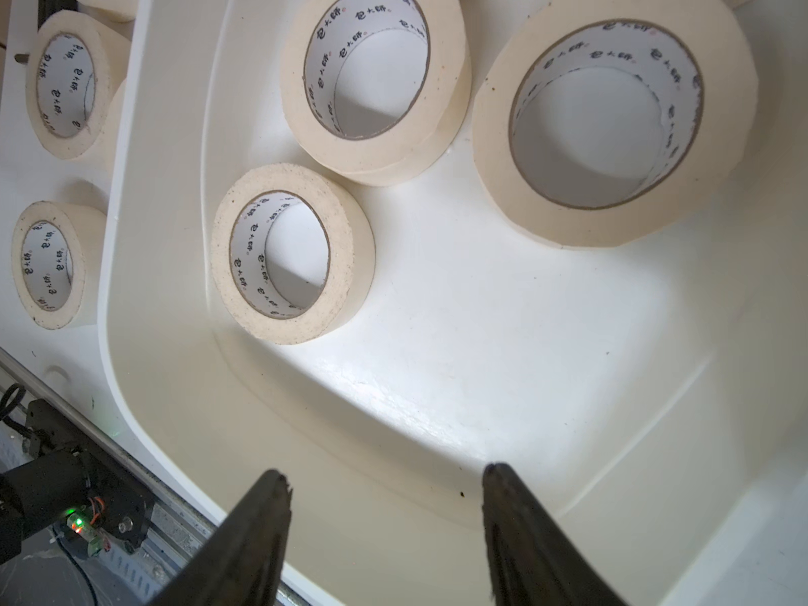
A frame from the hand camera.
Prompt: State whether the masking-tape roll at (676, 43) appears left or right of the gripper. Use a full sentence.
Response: Horizontally, the masking-tape roll at (676, 43) is offset from the gripper to the right.

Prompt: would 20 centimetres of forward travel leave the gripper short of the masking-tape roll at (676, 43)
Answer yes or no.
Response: No

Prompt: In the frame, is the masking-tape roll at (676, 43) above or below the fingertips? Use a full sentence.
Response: In the frame, the masking-tape roll at (676, 43) is above the fingertips.

